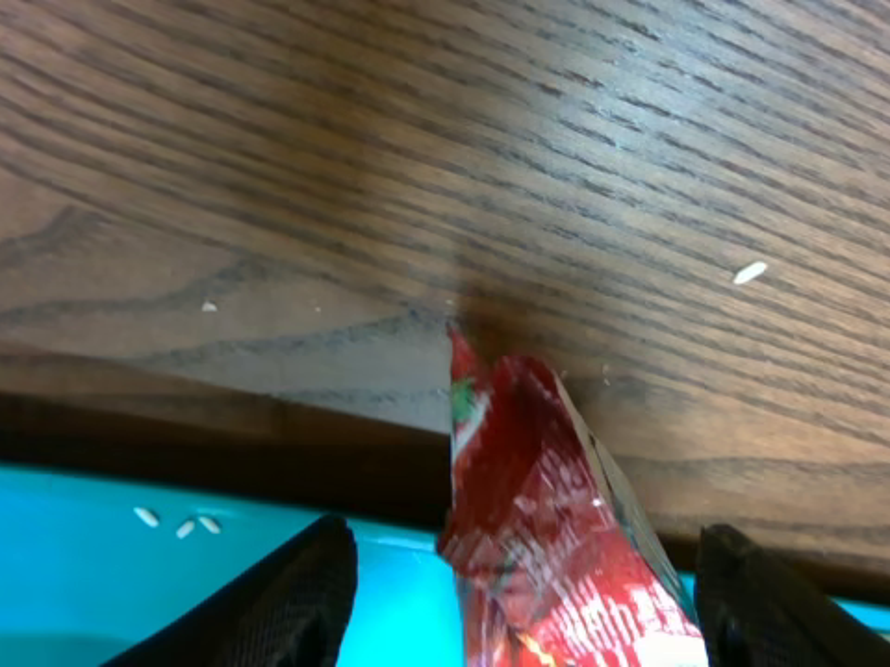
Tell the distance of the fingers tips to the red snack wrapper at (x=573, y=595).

1.6 cm from the fingertips.

